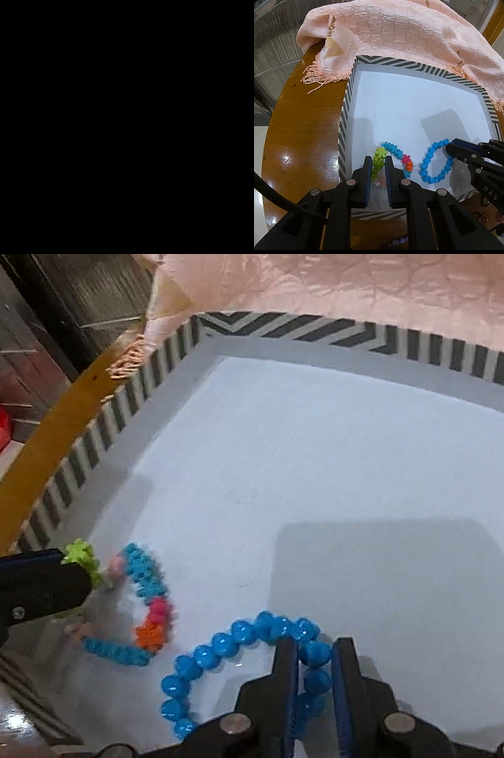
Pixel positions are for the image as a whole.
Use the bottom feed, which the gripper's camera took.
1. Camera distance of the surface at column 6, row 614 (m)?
Roughly 0.109 m
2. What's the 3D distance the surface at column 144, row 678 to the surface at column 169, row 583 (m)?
Roughly 0.044 m
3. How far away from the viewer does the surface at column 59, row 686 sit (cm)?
Roughly 15.7 cm
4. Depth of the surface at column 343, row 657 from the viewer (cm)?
Roughly 9.9 cm
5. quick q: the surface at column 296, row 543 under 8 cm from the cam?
No
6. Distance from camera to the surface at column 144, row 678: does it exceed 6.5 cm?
Yes
